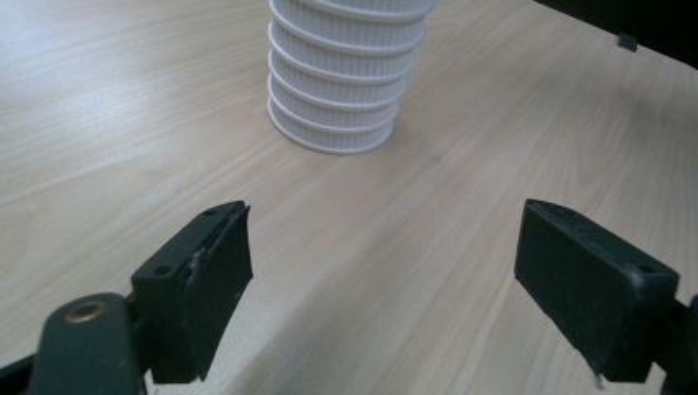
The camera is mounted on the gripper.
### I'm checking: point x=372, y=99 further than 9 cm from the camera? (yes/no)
Yes.

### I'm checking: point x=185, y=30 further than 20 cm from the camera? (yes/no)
Yes.

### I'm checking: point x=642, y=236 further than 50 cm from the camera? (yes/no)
No.

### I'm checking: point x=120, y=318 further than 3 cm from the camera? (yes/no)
Yes.

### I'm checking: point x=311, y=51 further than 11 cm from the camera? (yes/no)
Yes.

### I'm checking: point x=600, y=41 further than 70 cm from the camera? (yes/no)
No.

